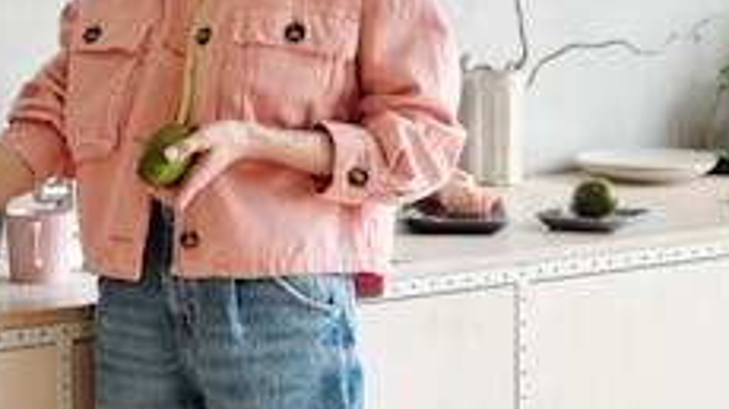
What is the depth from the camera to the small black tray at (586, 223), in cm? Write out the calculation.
Edges: (538, 218), (643, 218)
Actual span parallel to the image plane ≈ 14.3 cm
Span in the image = 643 - 538 = 105 px
Focal length ≈ 2800 px
Distance = focal length × actual span / span in the image = 2800 × 14.3 / 105 = 381.3 cm
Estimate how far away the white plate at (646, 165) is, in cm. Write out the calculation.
Edges: (578, 165), (716, 165)
Actual span parallel to the image plane ≈ 21.4 cm
Span in the image = 716 - 578 = 138 px
Distance = focal length × actual span / span in the image = 2800 × 21.4 / 138 = 434.2 cm
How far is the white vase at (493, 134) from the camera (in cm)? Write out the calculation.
Edges: (495, 65), (492, 189)
Actual span parallel to the image plane ≈ 18.7 cm
Span in the image = √((495 - 492)² + (189 - 65)²) = 124 px
Distance = focal length × actual span / span in the image = 2800 × 18.7 / 124 = 422.3 cm
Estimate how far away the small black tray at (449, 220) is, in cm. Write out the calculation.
Edges: (403, 219), (508, 221)
Actual span parallel to the image plane ≈ 14.2 cm
Span in the image = √((508 - 403)² + (221 - 219)²) = 105 px
Distance = focal length × actual span / span in the image = 2800 × 14.2 / 105 = 378.7 cm
